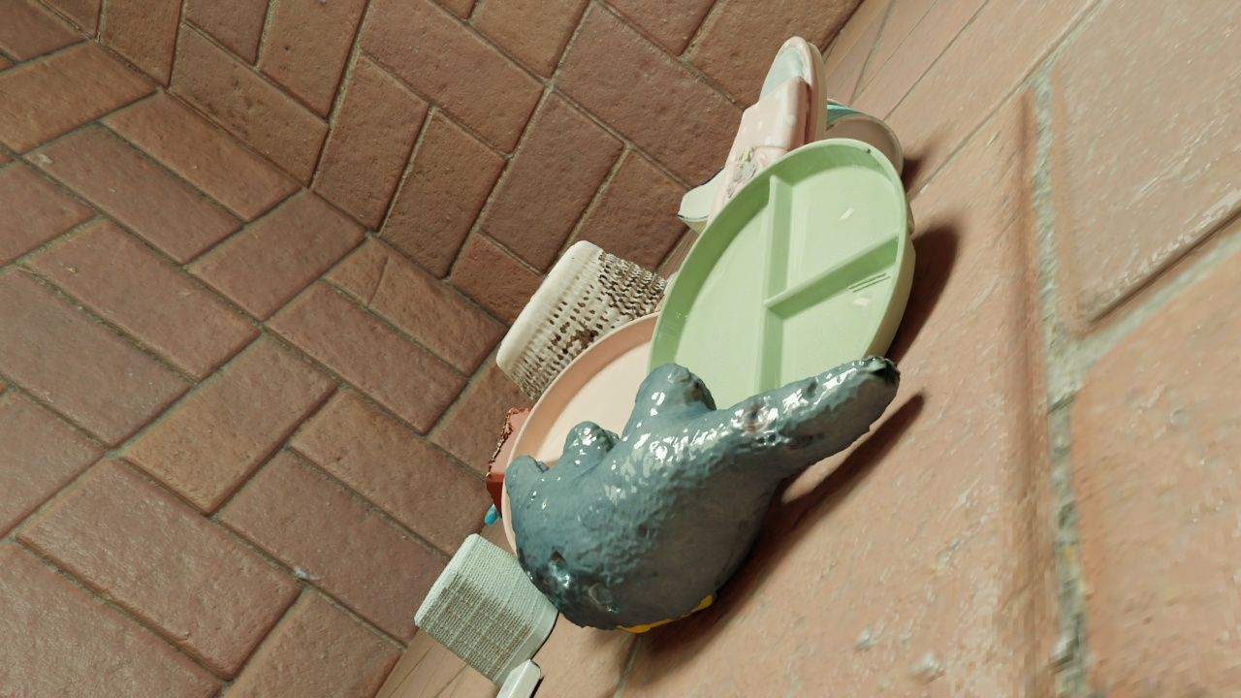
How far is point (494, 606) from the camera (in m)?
0.820
